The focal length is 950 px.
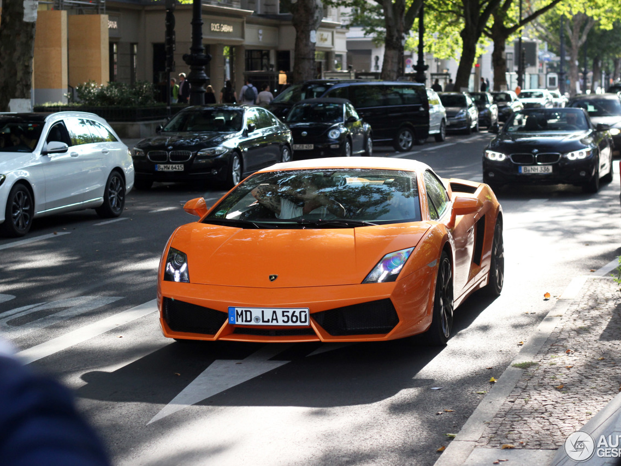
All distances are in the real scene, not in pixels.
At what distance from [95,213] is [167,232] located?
9.27ft

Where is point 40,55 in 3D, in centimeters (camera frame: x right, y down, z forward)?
(-967, -636, 3378)

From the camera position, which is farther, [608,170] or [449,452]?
[608,170]

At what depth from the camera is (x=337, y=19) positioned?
61.8 metres

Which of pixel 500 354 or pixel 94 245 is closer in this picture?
pixel 500 354

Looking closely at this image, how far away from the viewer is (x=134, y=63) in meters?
44.8

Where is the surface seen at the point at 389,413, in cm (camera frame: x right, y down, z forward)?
(42, 96, 504)

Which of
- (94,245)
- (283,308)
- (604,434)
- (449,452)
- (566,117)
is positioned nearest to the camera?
(604,434)

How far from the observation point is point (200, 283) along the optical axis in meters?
6.09

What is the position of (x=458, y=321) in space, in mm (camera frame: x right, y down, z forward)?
(1151, 688, 7387)

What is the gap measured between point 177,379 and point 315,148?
1740cm

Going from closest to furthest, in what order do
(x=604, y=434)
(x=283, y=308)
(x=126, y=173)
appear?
(x=604, y=434)
(x=283, y=308)
(x=126, y=173)

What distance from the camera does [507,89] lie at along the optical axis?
6238 cm

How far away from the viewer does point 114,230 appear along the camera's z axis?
41.5 ft

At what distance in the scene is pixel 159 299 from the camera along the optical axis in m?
6.27

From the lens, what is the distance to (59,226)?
1312 centimetres

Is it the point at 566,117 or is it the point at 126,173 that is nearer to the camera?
the point at 126,173

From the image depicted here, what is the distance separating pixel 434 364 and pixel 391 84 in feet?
76.6

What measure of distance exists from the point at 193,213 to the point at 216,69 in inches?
1597

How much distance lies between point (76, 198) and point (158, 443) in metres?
8.98

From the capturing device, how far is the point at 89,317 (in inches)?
295

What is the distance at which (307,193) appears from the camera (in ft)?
23.3

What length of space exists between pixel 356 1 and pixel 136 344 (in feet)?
144
